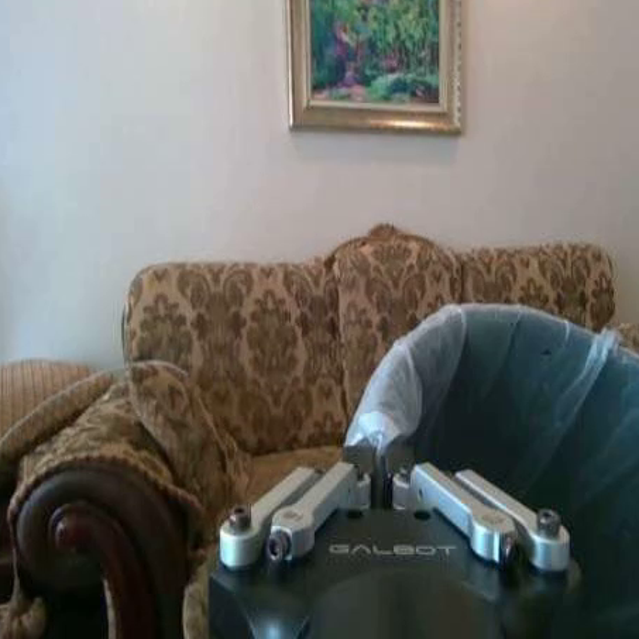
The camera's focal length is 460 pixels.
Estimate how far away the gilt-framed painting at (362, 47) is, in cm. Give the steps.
Real span ≈ 78.6 cm
Endpoints: (289, 47), (460, 47)
Span in the image = 460 - 289 = 171 px
Depth = focal length · real span / span in the image = 460 · 78.6 / 171 = 211.4 cm
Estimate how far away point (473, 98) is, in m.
2.179
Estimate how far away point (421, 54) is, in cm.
207.1
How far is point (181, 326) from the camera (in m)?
1.544
